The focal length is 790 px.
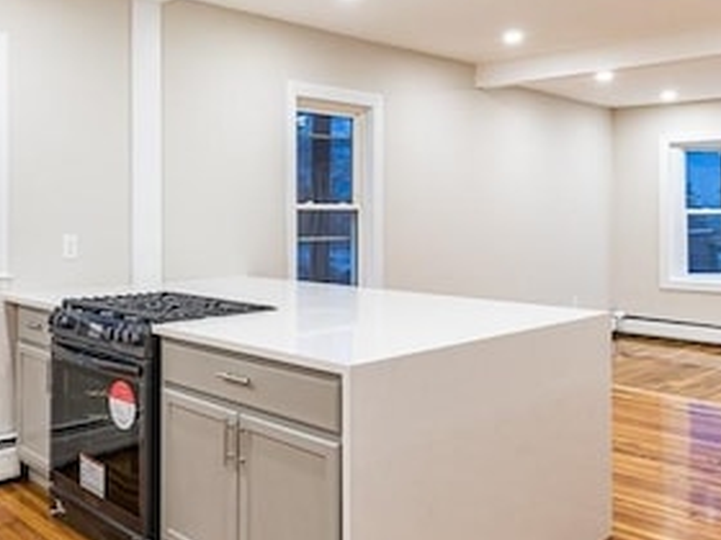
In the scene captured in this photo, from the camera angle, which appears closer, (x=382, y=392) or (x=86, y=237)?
(x=382, y=392)

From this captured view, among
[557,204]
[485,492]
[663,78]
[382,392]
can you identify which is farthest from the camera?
[557,204]

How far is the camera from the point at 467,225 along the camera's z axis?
260 inches

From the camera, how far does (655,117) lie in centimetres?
836

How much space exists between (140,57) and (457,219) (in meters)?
3.15

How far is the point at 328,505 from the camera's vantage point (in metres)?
2.28

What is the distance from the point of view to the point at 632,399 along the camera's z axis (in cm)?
589

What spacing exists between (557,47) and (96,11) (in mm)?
3520

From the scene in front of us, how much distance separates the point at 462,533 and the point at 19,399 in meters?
2.29

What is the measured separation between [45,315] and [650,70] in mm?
4815

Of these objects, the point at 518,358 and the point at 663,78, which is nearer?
the point at 518,358

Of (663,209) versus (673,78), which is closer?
(673,78)

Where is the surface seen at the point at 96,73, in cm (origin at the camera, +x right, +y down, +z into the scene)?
(-142, -106, 402)

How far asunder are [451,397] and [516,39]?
12.8ft

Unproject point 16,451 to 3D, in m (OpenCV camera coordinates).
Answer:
(-1.69, 0.88, 3.80)

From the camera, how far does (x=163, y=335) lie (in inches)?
110

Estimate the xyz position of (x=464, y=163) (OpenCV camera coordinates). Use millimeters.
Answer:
(828, -896, 6558)

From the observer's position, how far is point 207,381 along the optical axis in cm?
264

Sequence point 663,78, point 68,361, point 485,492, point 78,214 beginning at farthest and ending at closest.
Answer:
point 663,78
point 78,214
point 68,361
point 485,492

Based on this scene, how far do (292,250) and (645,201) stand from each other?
4.79m

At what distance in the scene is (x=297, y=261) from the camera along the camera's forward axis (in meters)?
5.32

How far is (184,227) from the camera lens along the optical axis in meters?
4.51

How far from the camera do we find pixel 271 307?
330cm
